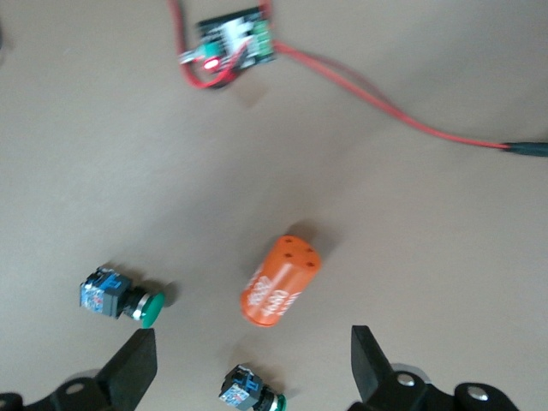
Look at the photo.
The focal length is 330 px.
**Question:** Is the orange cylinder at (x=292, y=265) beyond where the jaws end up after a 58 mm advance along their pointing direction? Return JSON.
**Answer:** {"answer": true}

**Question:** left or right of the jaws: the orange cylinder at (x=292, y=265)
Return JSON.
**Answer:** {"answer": "right"}

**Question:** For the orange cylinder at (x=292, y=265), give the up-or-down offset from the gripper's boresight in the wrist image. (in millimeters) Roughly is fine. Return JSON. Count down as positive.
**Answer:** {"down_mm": -6}

